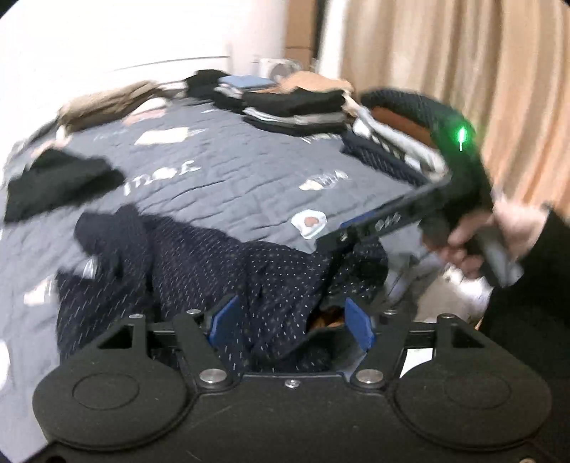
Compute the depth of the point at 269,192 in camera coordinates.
52.5 centimeters
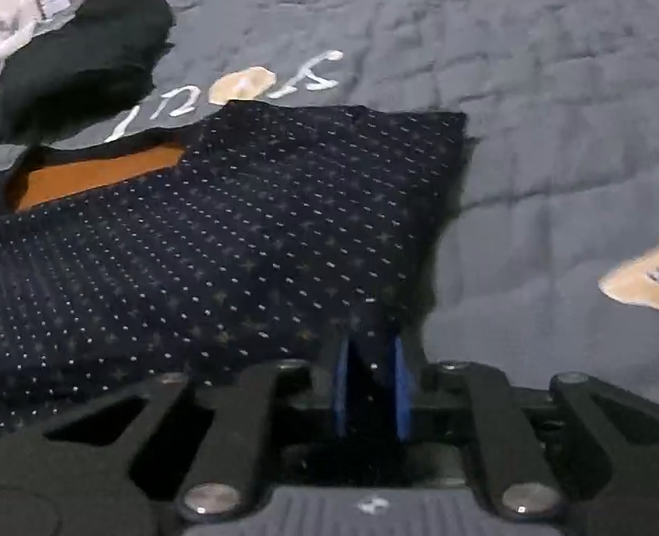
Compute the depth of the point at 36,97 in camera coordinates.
43.1 centimeters
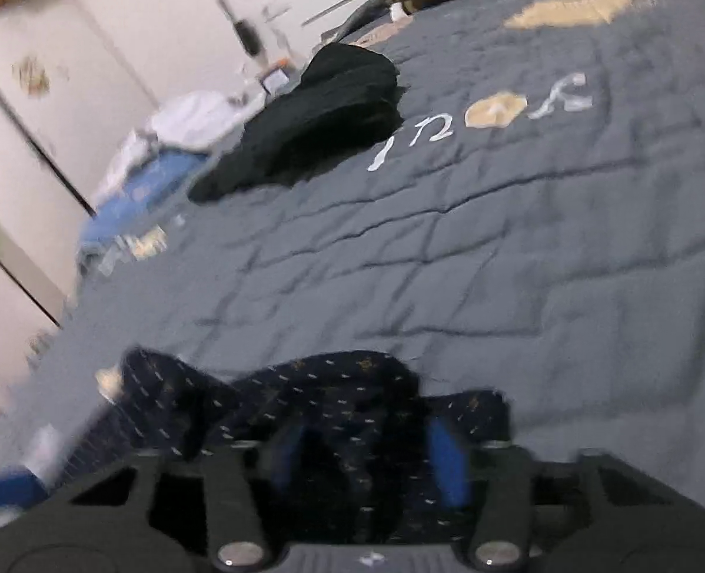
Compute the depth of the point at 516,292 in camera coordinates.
19.0 centimeters
